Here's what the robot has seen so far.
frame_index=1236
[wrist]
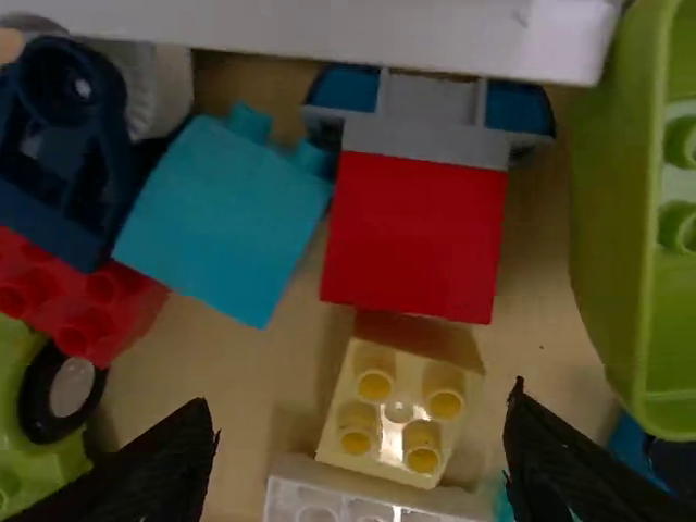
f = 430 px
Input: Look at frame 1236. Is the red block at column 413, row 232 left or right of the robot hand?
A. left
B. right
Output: B.
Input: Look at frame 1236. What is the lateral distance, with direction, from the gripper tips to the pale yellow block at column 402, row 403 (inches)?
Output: Right 0.4 inches
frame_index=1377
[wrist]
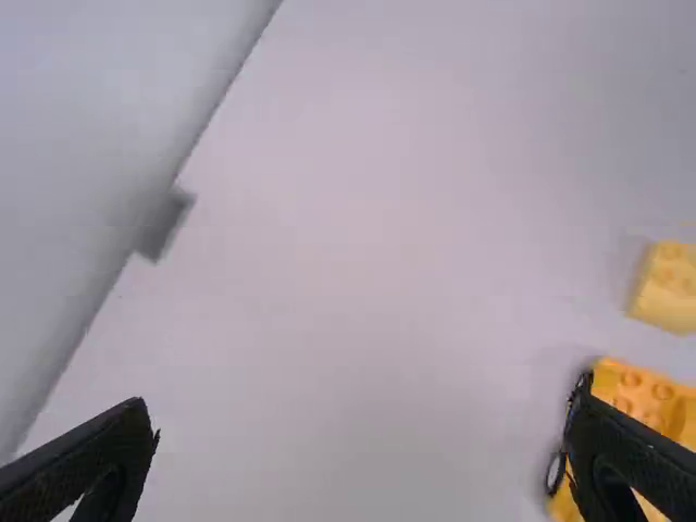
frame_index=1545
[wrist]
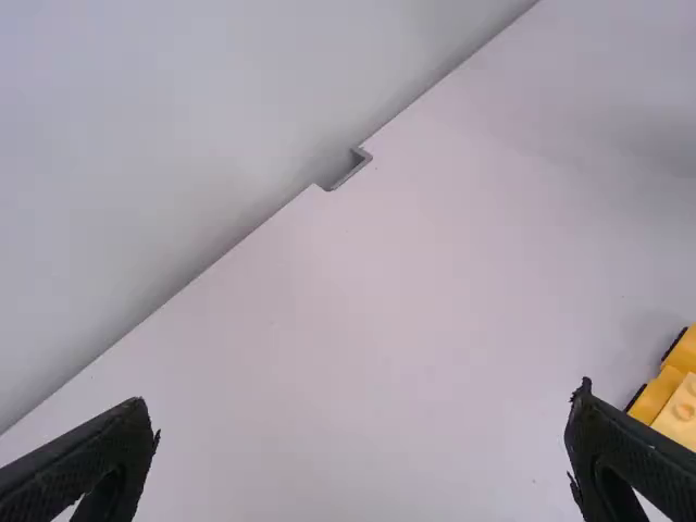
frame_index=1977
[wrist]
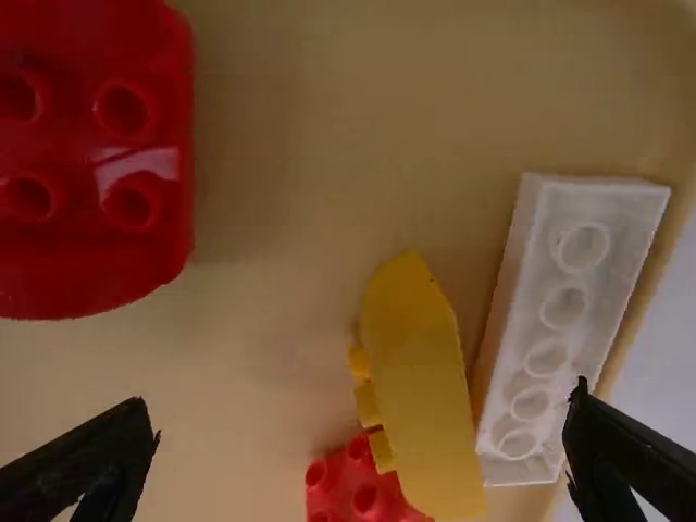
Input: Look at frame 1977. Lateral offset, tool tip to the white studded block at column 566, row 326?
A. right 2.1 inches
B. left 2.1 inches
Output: A.
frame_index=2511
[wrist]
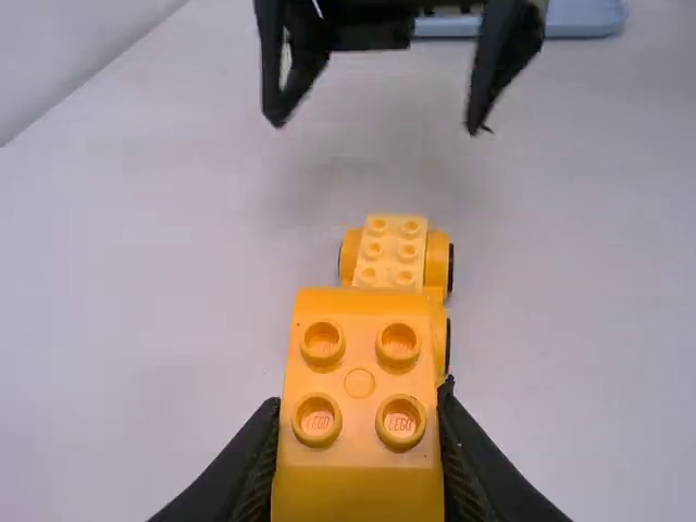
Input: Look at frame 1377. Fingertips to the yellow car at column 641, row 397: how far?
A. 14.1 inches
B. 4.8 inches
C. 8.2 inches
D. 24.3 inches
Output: C.
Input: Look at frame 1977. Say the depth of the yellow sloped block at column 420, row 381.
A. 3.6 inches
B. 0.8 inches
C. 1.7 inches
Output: A.
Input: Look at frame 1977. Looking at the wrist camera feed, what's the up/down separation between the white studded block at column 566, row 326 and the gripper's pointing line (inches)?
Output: Up 0.4 inches
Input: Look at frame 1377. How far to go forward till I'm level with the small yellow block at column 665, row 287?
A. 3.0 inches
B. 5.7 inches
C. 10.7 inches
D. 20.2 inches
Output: B.
